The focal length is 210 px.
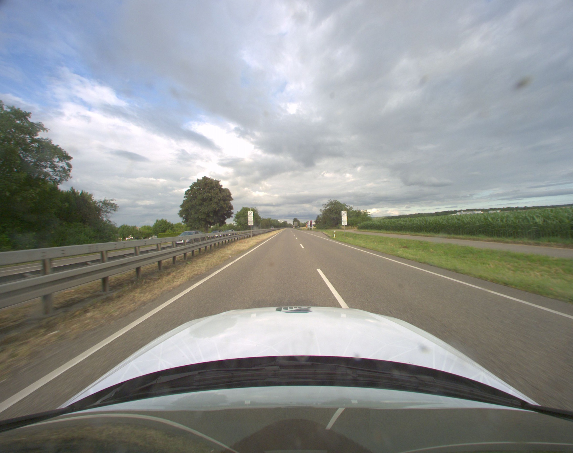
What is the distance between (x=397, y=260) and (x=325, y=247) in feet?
22.5

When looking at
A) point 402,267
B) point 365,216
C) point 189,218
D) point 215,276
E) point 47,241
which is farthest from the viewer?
point 365,216

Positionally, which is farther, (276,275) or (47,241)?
(47,241)

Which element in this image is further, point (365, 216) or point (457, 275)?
point (365, 216)

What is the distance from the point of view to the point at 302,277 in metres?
6.55

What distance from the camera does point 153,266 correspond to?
8.52 metres

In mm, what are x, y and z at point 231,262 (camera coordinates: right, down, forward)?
(-2612, 1628, 9503)

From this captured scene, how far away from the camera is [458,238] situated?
1723cm

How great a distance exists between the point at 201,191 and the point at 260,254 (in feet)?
129

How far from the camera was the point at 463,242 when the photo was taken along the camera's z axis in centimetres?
1491

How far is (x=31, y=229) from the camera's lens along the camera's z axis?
53.6 feet

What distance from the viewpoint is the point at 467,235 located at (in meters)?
16.7

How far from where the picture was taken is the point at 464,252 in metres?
11.3

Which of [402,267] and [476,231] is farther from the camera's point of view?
[476,231]

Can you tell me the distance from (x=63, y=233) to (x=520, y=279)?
27.7 metres

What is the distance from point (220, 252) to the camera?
45.0 ft

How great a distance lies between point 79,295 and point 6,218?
1938 centimetres

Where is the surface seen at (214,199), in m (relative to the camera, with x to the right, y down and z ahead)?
(-16.58, -5.62, 46.69)

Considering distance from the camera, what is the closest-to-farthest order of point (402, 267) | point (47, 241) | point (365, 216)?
point (402, 267)
point (47, 241)
point (365, 216)

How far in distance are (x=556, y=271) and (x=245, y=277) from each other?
33.3 feet

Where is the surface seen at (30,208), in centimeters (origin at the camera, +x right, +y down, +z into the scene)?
(-1891, -118, 1559)

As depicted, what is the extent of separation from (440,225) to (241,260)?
64.2ft

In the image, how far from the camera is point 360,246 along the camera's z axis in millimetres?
15804
